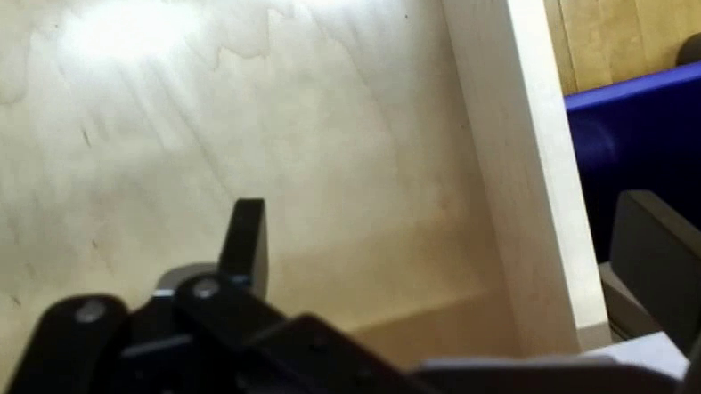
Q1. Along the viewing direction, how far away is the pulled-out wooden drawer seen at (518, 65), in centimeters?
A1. About 22.9 centimeters.

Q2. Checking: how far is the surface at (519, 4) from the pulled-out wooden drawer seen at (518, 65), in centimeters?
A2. About 2.1 centimeters, straight-line.

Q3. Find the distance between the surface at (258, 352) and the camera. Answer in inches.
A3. Estimated at 3.6 inches.

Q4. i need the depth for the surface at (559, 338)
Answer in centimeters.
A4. 27.4 centimeters, roughly.

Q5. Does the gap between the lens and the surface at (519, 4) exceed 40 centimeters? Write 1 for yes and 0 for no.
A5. 0

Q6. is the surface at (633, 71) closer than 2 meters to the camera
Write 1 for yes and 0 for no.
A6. 1

